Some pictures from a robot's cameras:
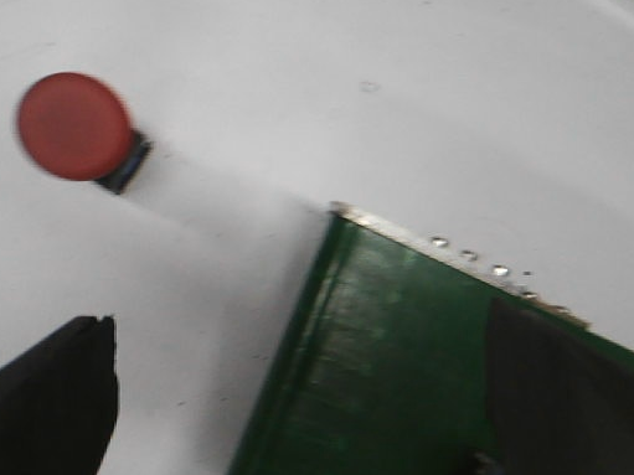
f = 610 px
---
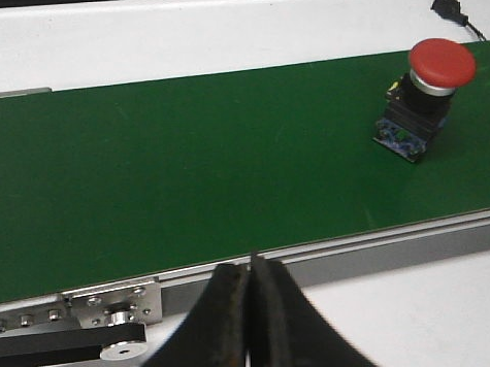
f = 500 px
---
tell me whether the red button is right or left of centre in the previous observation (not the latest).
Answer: Left
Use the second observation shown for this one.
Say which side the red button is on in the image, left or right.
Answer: Right
